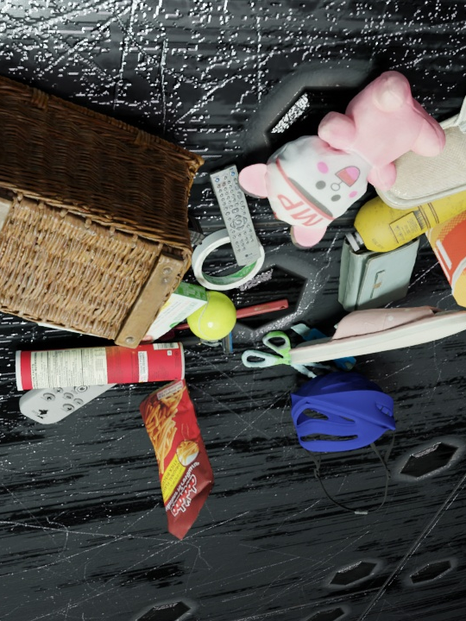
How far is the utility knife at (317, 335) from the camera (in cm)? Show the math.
Opposite edges: (295, 324), (353, 367)
True size across the line of sight ≈ 11.1 cm
Apparent size = √((353 - 295)² + (367 - 324)²) = 72 px
Focal length ≈ 790 px
Depth = focal length × true size / apparent size = 790 × 11.1 / 72 = 121.8 cm
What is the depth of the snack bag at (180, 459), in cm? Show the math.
Opposite edges: (162, 386), (194, 522)
True size across the line of sight ≈ 20.1 cm
Apparent size = √((194 - 162)² + (522 - 386)²) = 140 px
Depth = focal length × true size / apparent size = 790 × 20.1 / 140 = 113.4 cm
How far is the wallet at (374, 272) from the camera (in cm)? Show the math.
Opposite edges: (340, 262), (415, 262)
True size across the line of sight ≈ 10.4 cm
Apparent size = 415 - 340 = 75 px
Depth = focal length × true size / apparent size = 790 × 10.4 / 75 = 109.5 cm
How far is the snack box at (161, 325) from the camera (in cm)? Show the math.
Opposite edges: (52, 328), (201, 286)
True size across the line of sight ≈ 19.2 cm
Apparent size = √((201 - 52)² + (328 - 286)²) = 155 px
Depth = focal length × true size / apparent size = 790 × 19.2 / 155 = 97.9 cm
